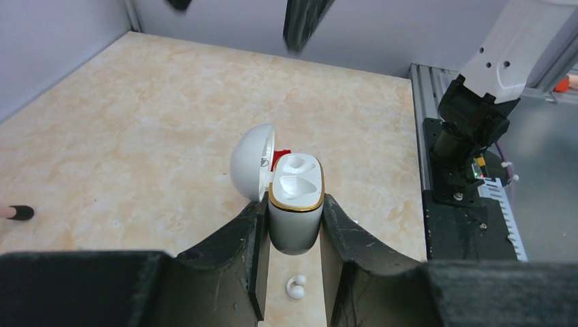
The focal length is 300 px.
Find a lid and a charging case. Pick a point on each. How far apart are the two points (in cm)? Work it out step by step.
Lid: at (251, 158), depth ≈ 11.7 cm
Charging case: at (294, 184), depth ≈ 11.6 cm
Offset across the image ≈ 2.0 cm
Depth offset = 11.7 - 11.6 = 0.1 cm
Total distance = √(offset across the image² + depth offset²) = √(2.0² + 0.1²) = 2.0 cm
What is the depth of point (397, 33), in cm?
67.3
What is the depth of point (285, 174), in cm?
12.0
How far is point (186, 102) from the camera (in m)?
0.566
